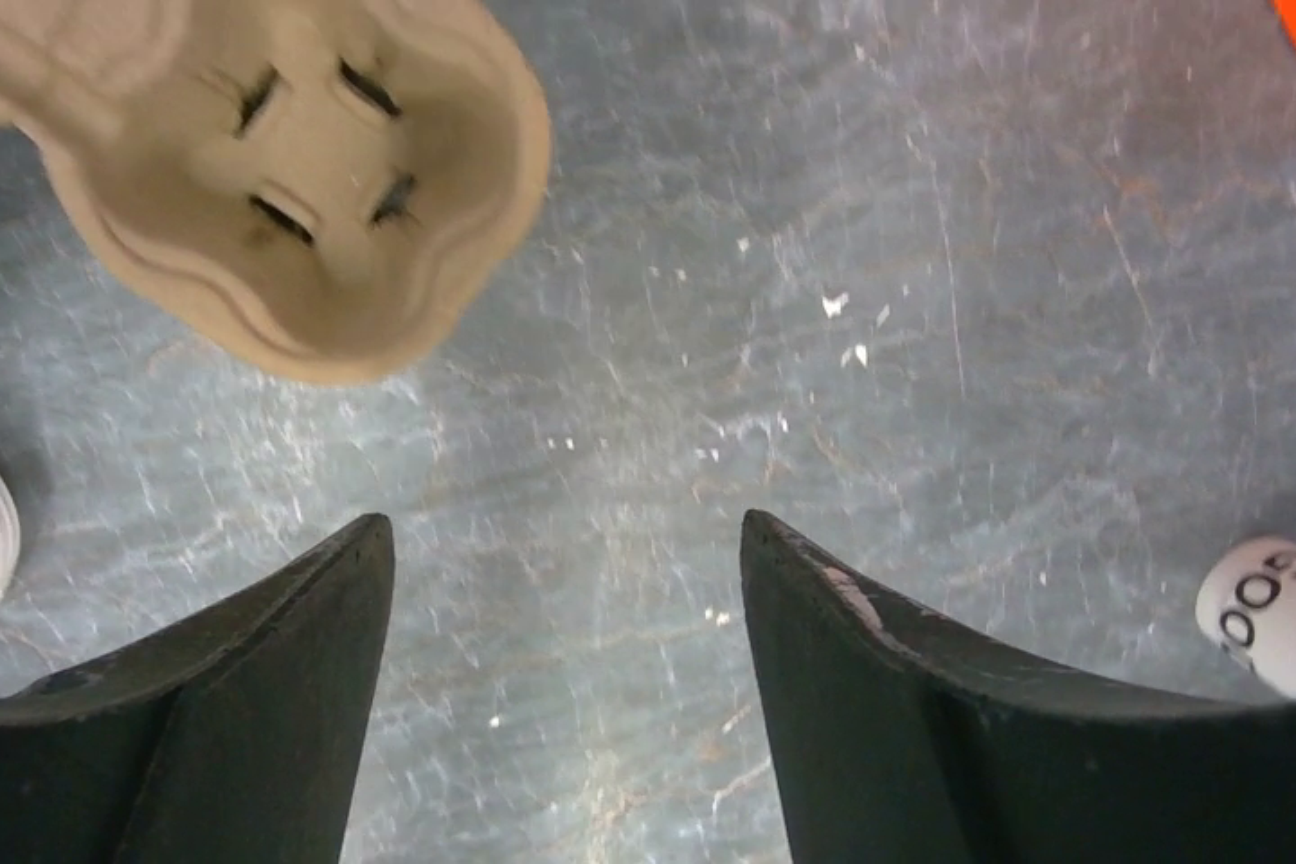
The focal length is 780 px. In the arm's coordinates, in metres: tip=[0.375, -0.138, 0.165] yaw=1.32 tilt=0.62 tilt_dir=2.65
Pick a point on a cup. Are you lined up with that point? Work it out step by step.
Cup: at (1264, 585)
Spot straight below the gripper: (499, 373)
Error right in the image ≈ 0.356 m
Error up in the image ≈ -0.113 m
Image right, in the arm's axes = (cos(yaw), sin(yaw)) = (cos(1.32), sin(1.32)) = (0.248, 0.969)
Image up, in the arm's axes = (-sin(yaw), cos(yaw)) = (-0.969, 0.248)
Move = error right × image right + error up × image up = 0.356 × (0.248, 0.969) + (-0.113) × (-0.969, 0.248) = (0.198, 0.317) m
Target = tip + move = (0.375, -0.138) + (0.198, 0.317) = (0.573, 0.179) m
Length of the move = √(0.198² + 0.317²) = 0.374 m
Lined up (within 0.02 m)? 0.374 ≥ 0.02, so no
